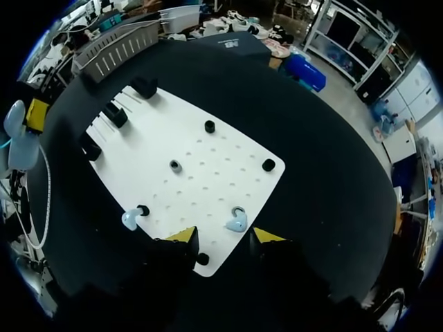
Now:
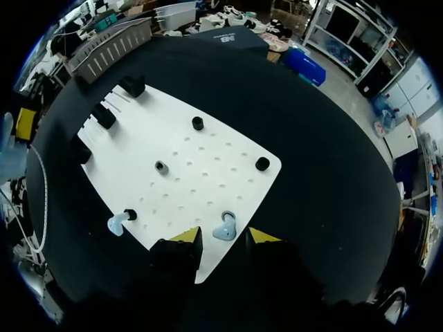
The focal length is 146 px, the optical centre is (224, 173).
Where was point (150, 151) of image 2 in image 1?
[163, 150]
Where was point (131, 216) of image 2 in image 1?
[144, 212]
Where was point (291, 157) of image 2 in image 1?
[294, 159]
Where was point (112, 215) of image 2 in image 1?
[124, 211]
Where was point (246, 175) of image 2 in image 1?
[254, 175]
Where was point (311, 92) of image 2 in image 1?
[312, 99]
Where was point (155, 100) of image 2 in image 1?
[167, 103]
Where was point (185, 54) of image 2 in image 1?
[193, 59]
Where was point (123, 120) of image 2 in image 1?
[135, 120]
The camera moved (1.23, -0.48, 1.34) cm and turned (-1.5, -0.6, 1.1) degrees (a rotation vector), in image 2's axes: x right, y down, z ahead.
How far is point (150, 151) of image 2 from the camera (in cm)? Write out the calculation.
In image 1: (163, 150)
Lens distortion: too large to triangulate
Depth ≈ 14.6 cm
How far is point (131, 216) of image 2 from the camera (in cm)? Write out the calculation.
In image 1: (144, 212)
Lens distortion: too large to triangulate
Depth ≈ 11.9 cm
